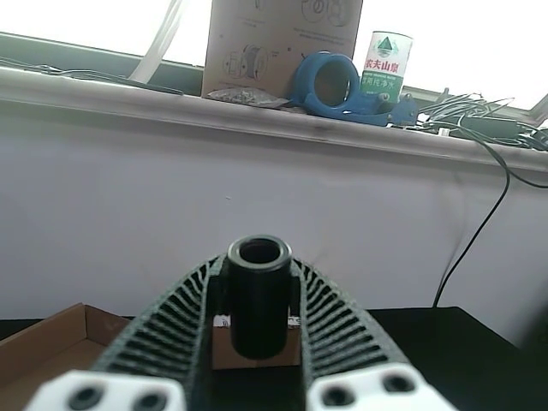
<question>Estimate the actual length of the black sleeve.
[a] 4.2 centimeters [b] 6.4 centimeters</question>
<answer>[a] 4.2 centimeters</answer>
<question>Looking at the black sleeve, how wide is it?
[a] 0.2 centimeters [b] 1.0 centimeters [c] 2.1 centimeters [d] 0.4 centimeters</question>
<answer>[c] 2.1 centimeters</answer>
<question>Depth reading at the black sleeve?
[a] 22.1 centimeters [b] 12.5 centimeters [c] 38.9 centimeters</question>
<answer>[b] 12.5 centimeters</answer>
